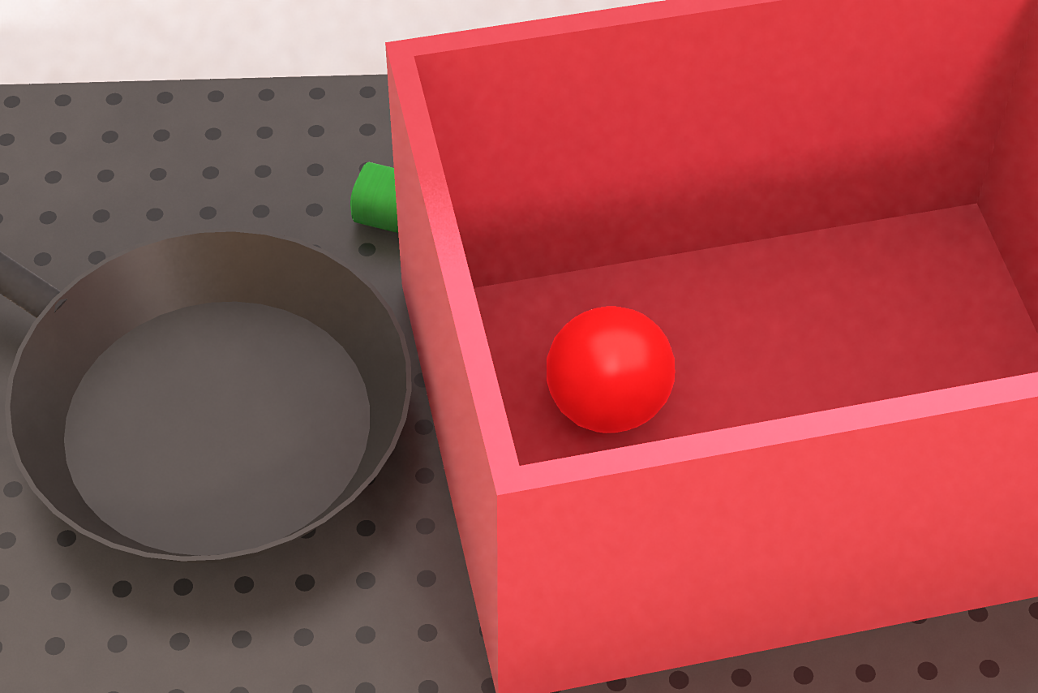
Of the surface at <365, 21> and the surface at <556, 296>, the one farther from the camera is the surface at <365, 21>.
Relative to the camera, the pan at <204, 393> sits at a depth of 119.8 cm.
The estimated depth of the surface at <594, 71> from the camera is 111.0 cm.
